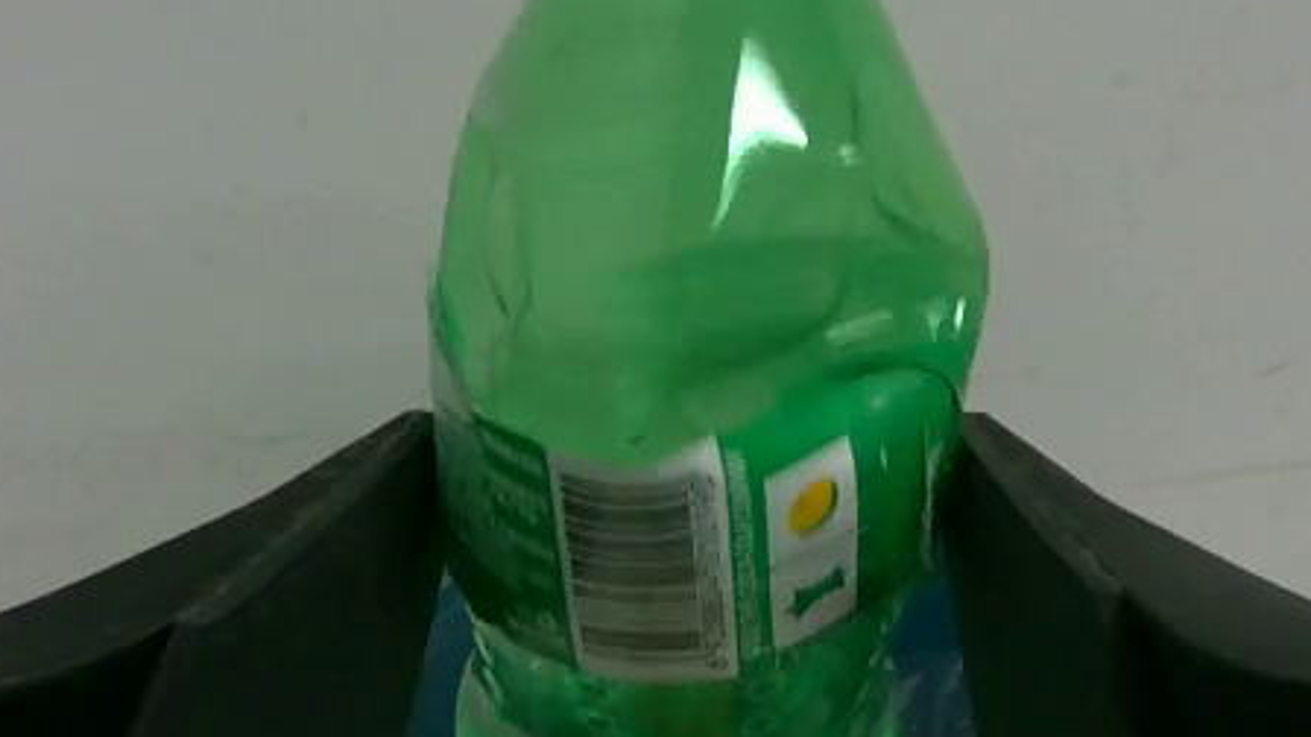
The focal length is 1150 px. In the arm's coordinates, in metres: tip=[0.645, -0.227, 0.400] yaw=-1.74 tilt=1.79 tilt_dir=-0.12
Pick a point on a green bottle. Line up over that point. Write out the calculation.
Green bottle: at (700, 270)
Where the gripper would land: (691, 436)
Error right in the image ~ -0.004 m
Error up in the image ~ -0.018 m, ignoring height (the point only appears above the landing spot because of the viewpoint)
Image right, in the arm's axes = (cos(yaw), sin(yaw)) = (cos(-1.74), sin(-1.74)) = (-0.168, -0.986)
Image up, in the arm's axes = (-sin(yaw), cos(yaw)) = (0.986, -0.168)
Move = error right * image right + error up * image up = -0.004 * (-0.168, -0.986) + (-0.018) * (0.986, -0.168) = (-0.017, 0.007) m
Goal = tip + move = (0.645, -0.227) + (-0.017, 0.007) = (0.628, -0.220) m
Length of the move = sqrt((-0.017)**2 + 0.007**2) = 0.018 m
Lined up to begin with (within 0.02 m)? 0.018 < 0.02, so yes
